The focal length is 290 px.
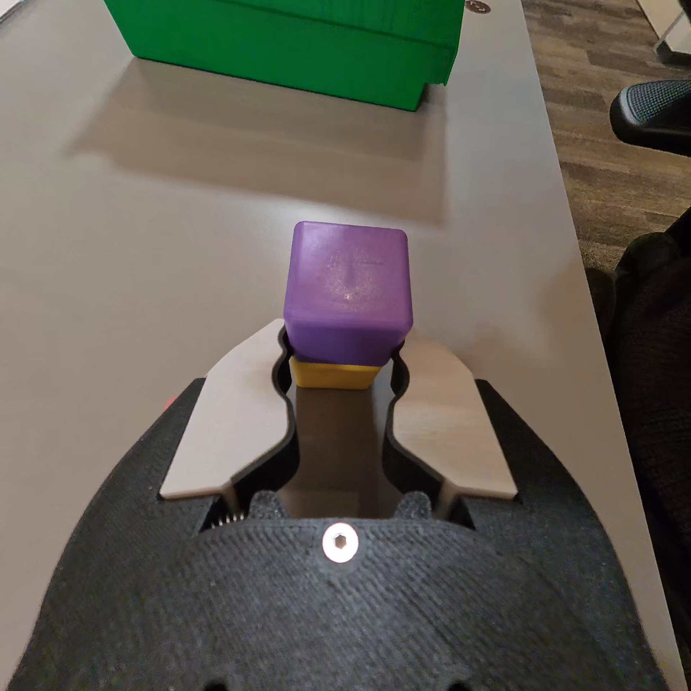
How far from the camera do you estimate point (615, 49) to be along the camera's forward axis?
1.936m

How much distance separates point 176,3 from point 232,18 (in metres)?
0.043

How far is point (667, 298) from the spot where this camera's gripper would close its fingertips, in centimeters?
27.6

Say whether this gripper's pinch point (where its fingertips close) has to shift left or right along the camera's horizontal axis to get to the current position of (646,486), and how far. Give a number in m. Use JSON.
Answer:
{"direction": "right", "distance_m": 0.205}

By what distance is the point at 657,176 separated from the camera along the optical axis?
1446mm

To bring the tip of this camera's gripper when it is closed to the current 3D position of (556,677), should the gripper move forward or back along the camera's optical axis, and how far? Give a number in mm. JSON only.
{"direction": "back", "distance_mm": 107}

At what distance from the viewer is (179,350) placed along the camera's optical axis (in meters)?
0.167

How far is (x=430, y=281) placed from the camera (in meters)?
0.203

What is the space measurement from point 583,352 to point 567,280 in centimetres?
5.8

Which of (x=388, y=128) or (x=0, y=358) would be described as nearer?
(x=0, y=358)

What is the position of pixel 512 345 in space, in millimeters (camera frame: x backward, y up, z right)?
(-189, 0, 109)

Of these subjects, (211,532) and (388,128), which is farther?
(388,128)

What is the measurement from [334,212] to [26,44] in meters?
0.327

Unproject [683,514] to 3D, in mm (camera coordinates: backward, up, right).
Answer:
(-179, -104, 209)

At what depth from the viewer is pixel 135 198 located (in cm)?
20.5

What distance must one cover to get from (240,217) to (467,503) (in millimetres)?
218

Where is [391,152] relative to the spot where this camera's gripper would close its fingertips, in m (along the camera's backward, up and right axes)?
(-0.107, 0.158, 0.042)

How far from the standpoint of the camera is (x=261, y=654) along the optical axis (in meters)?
0.039

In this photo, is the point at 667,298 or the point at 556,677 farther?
the point at 667,298

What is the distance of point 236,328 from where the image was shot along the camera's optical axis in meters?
0.175

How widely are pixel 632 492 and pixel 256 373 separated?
8.25 inches

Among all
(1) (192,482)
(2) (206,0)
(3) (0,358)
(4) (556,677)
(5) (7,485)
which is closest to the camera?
(4) (556,677)

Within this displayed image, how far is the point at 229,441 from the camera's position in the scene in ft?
0.236

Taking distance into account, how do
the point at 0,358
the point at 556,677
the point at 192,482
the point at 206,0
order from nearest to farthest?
the point at 556,677 < the point at 192,482 < the point at 0,358 < the point at 206,0

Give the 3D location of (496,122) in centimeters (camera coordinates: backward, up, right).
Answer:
(-28.2, 21.7, 14.7)

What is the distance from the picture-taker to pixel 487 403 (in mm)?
83

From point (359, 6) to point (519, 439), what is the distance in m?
0.308
